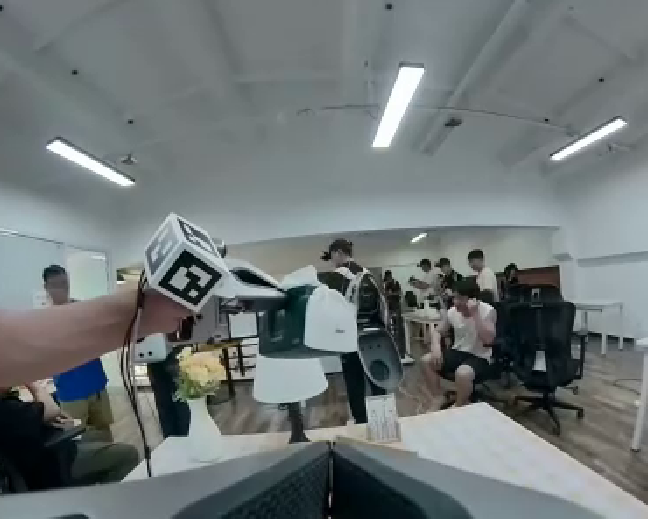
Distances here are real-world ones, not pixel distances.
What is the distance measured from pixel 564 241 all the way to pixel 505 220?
5.099ft

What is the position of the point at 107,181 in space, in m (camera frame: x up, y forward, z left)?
(1.421, 3.736, 3.497)

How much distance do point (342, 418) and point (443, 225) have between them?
3.26 metres

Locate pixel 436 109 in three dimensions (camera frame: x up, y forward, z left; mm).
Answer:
(1649, 2635, -1171)

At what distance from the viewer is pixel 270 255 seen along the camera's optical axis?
4.67 meters

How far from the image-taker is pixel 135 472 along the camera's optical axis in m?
0.54

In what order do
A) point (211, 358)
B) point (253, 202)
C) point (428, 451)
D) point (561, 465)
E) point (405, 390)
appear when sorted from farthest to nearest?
point (253, 202)
point (405, 390)
point (211, 358)
point (428, 451)
point (561, 465)

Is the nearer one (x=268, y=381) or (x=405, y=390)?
(x=268, y=381)

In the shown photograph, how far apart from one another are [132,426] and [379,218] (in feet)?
14.04

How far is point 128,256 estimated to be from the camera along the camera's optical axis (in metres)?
3.94

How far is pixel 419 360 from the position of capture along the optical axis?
3.83 metres

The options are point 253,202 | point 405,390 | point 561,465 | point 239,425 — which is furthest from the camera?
point 253,202

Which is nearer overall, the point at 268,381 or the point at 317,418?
the point at 268,381

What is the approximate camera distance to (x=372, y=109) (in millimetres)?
3445

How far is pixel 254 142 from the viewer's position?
401.6cm

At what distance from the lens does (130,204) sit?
4.08 m

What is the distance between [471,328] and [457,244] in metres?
3.58

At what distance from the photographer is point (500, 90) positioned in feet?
8.86

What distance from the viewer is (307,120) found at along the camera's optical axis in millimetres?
3655

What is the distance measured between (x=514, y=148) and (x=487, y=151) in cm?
45.2

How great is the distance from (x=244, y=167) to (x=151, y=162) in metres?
1.51

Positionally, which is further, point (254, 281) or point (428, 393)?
point (428, 393)

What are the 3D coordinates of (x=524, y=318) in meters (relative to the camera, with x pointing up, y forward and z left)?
(-0.385, 1.679, -1.528)
